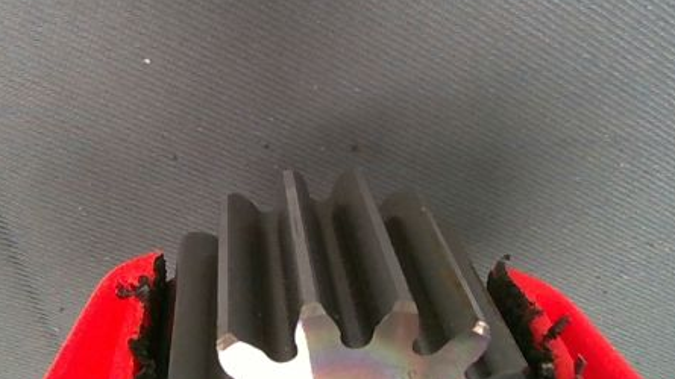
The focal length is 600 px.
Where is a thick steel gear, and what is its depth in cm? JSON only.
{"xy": [346, 360], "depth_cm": 6.8}
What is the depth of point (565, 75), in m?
0.12
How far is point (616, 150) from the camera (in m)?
0.12
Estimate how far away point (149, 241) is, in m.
0.12
